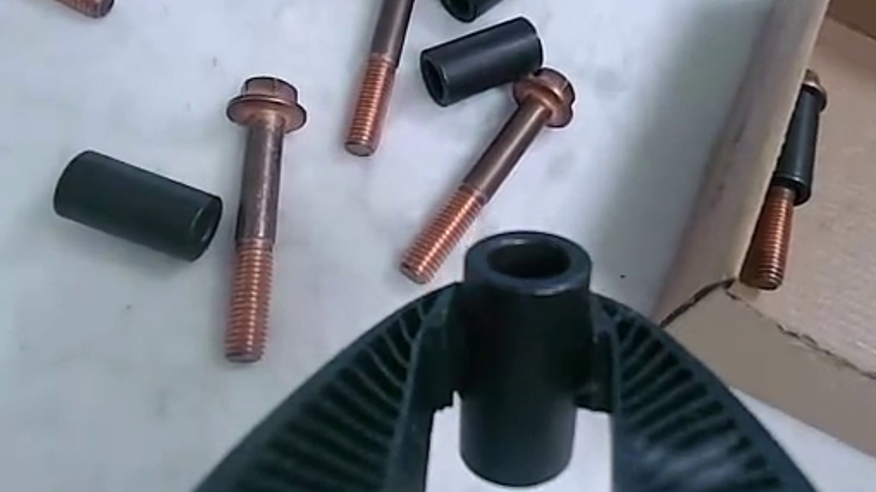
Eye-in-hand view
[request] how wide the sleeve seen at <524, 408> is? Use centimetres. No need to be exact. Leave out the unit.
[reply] 2
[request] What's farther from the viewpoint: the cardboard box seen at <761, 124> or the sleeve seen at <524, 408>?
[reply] cardboard box
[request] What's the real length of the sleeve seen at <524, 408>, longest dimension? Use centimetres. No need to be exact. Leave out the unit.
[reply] 4
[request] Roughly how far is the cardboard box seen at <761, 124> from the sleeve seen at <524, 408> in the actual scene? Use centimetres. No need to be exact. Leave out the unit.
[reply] 12
